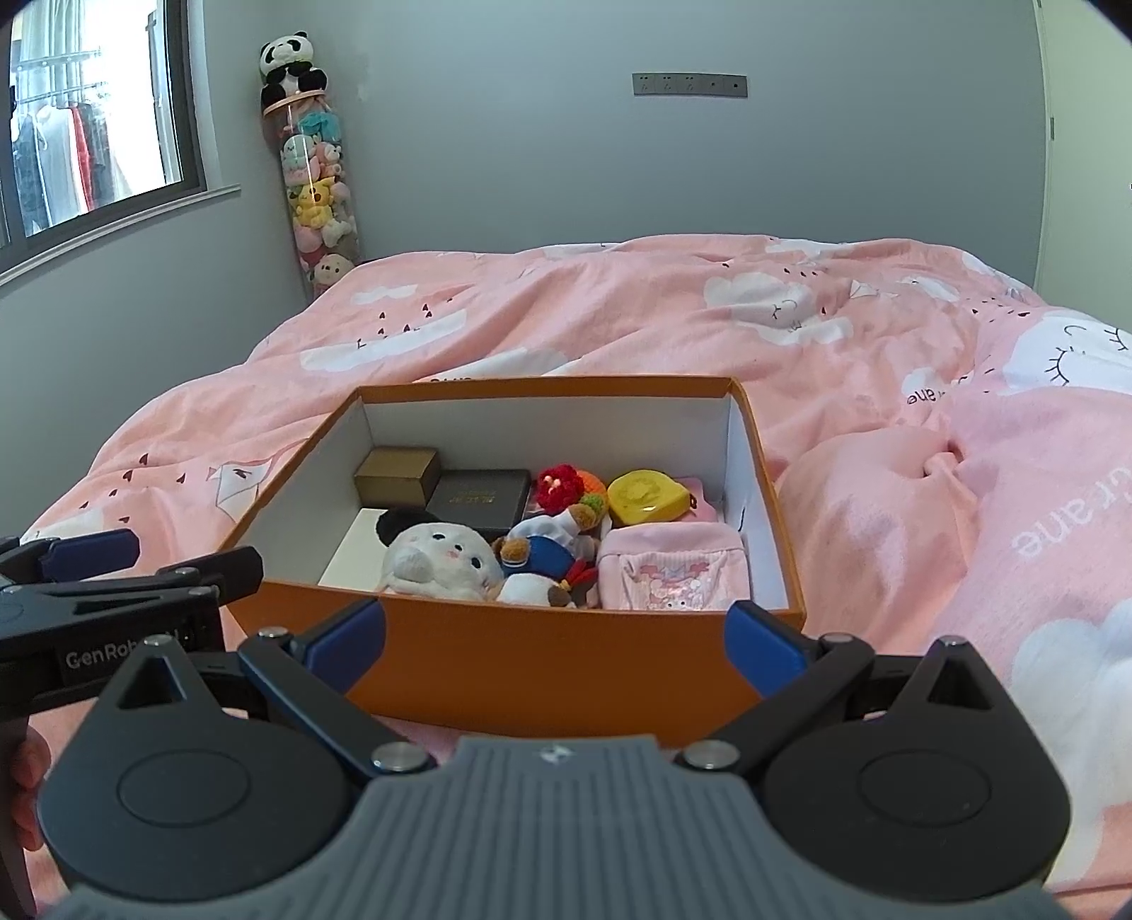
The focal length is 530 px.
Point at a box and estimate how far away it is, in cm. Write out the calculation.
Position in the image: (395, 477)
Edges: (354, 477), (439, 477)
Apparent span = 439 - 354 = 85 px
Physical span ~ 6.9 cm
Depth = focal length * physical span / apparent span = 530 * 6.9 / 85 = 43.0 cm
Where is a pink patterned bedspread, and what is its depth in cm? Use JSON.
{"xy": [886, 349], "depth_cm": 61.4}
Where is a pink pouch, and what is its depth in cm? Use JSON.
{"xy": [678, 567], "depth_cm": 30.2}
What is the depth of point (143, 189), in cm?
121.4
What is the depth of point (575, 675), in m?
0.231
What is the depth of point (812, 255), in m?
0.976
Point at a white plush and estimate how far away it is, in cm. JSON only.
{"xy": [430, 560], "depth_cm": 30.4}
